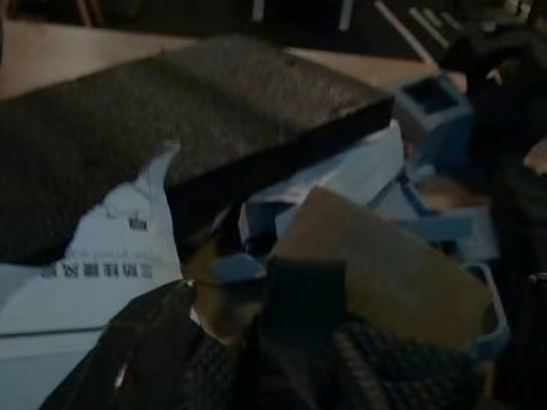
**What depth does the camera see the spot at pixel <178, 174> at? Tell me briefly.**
The distance between the lens and the spot at pixel <178, 174> is 236 millimetres.

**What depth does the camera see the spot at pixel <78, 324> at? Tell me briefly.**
The distance between the lens and the spot at pixel <78, 324> is 180 millimetres.

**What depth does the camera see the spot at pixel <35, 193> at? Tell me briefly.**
The distance between the lens and the spot at pixel <35, 193> is 228 millimetres.

